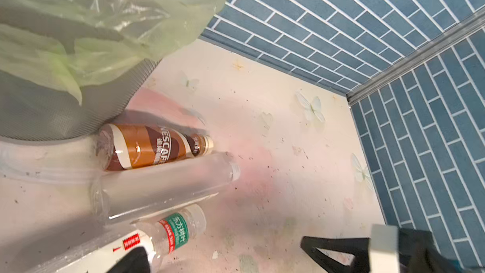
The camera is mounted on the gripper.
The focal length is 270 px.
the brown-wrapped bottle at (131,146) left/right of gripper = Left
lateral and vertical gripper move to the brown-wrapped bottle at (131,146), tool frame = Left: 18.4 cm, then down: 11.2 cm
